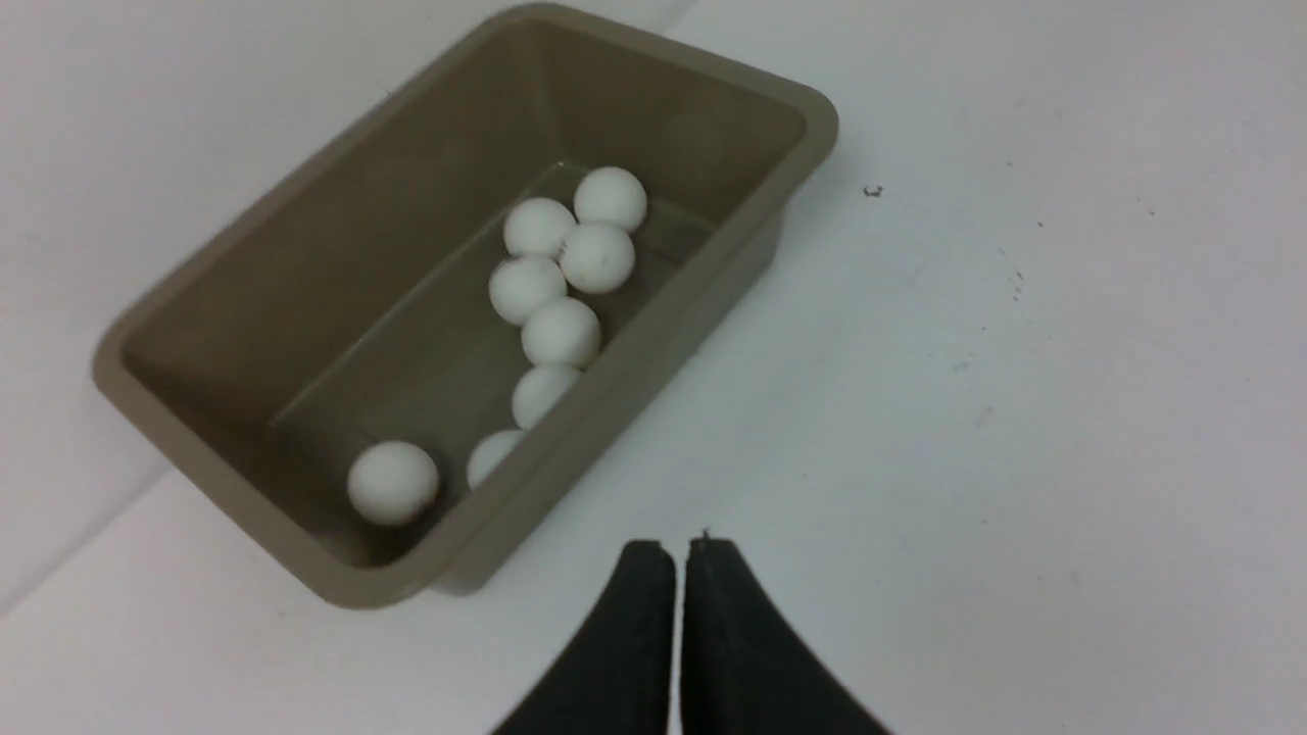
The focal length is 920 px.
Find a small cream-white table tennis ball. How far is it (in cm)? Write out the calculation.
Pixel: (392, 483)
Opposite edges: (356, 510), (426, 454)
Size in pixels = sqrt((426 - 356)^2 + (510 - 454)^2) = 90 px
Physical size: about 4.0 cm
Distance = focal length * physical size / size in pixels = 920 * 4.0 / 90 = 40.9 cm
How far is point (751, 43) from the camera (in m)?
0.644
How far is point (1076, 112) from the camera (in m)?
0.541
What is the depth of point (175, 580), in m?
0.456
